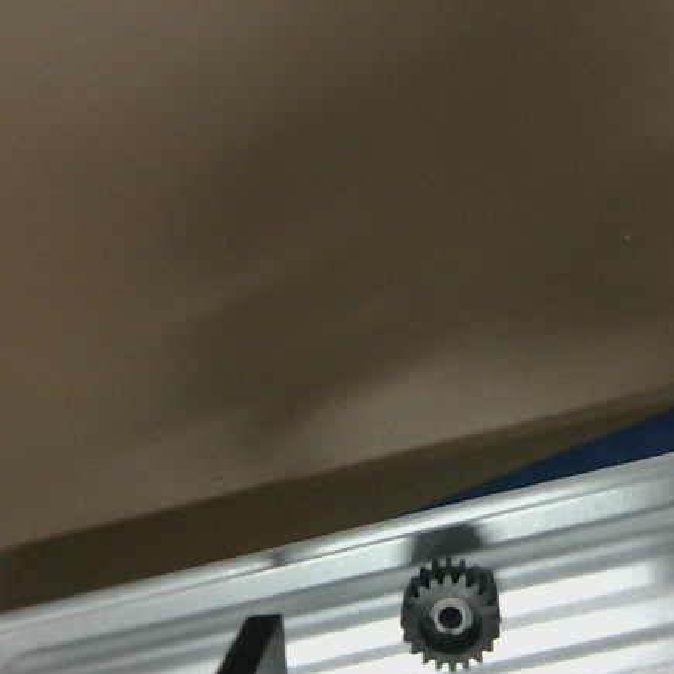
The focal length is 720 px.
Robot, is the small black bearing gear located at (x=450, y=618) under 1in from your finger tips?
Yes.
